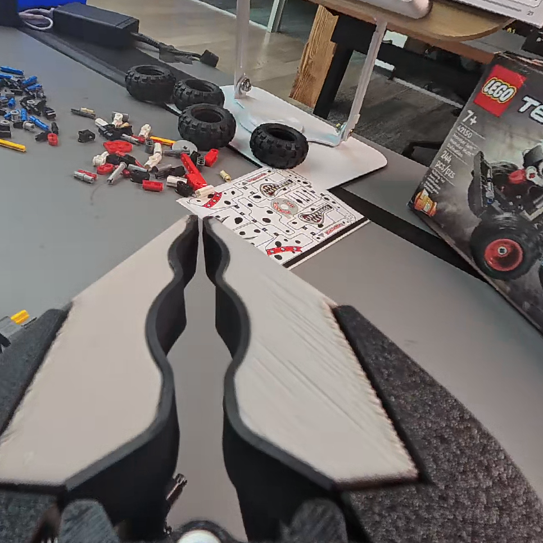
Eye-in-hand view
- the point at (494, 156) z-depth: 37.1 centimeters
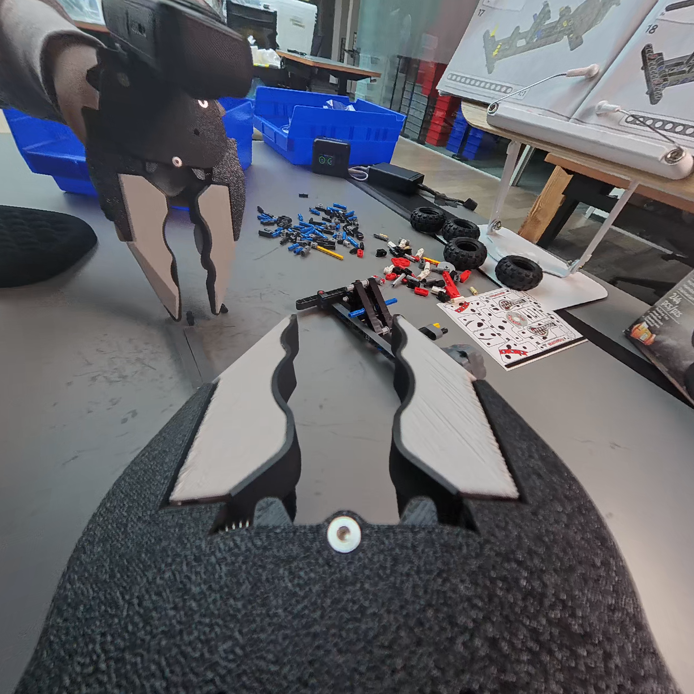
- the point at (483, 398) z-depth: 8.7 centimeters
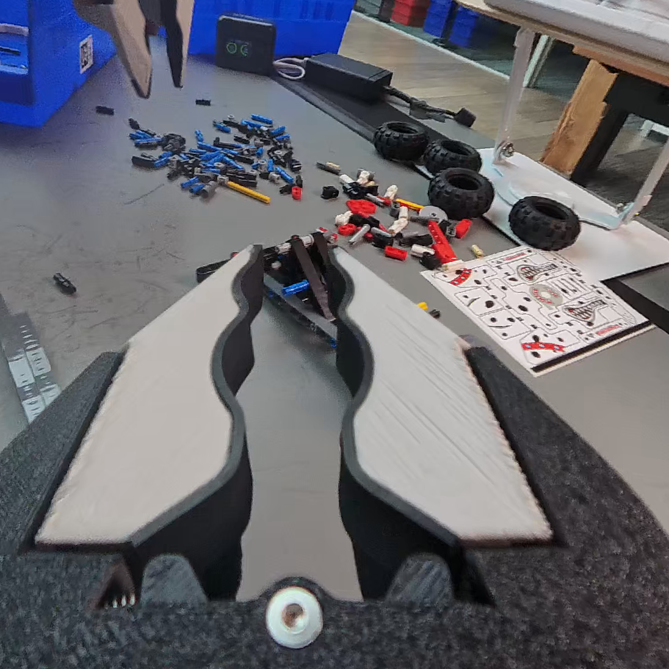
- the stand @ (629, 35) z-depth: 33.9 centimeters
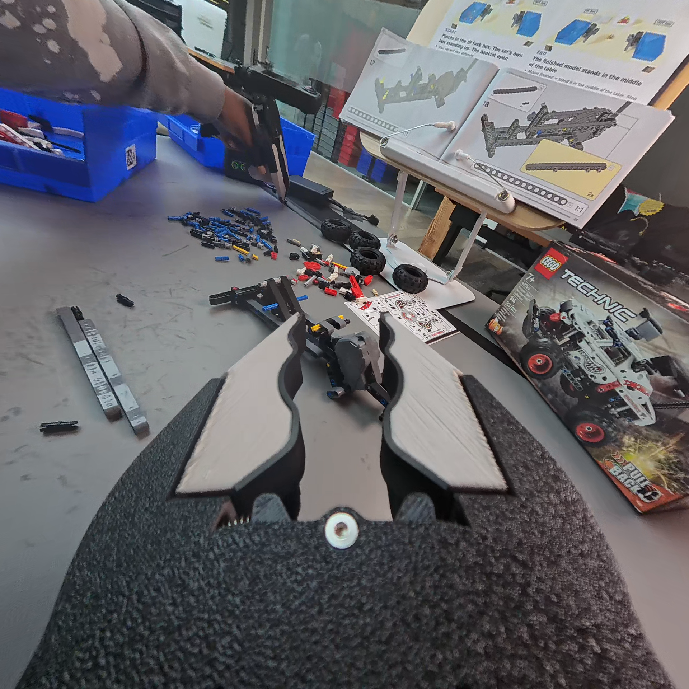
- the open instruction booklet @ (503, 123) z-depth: 35.8 centimeters
